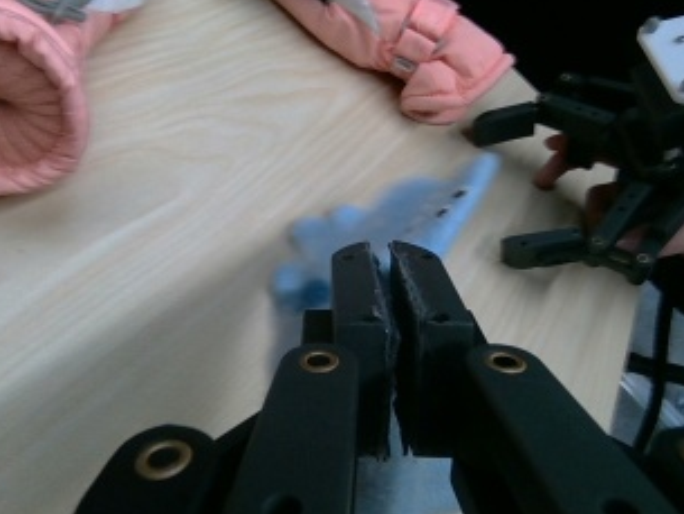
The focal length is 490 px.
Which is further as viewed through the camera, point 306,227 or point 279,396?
point 306,227

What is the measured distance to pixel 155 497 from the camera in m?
0.052

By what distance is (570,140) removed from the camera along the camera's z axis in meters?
0.312

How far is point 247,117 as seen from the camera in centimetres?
24.2

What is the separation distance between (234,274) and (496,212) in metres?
0.182

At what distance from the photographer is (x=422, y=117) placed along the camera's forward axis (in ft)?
1.014

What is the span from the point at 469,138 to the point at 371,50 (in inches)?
3.68

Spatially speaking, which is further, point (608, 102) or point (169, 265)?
point (608, 102)

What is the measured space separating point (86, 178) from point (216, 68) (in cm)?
9.9

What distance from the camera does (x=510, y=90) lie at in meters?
0.397

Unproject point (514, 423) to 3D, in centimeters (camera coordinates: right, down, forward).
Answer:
(2.1, 2.1, 6.0)

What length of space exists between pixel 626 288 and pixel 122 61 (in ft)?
1.111

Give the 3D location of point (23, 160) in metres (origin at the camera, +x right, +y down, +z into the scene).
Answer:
(-0.100, -0.030, 0.152)

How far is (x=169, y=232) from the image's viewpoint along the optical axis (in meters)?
0.190

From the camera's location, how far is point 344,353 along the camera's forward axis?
74 millimetres

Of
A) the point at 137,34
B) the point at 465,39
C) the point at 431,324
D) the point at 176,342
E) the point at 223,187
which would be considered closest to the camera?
the point at 431,324

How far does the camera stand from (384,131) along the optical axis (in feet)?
0.954

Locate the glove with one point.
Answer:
[400,214]

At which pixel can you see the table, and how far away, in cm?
(501,187), 32.3 cm
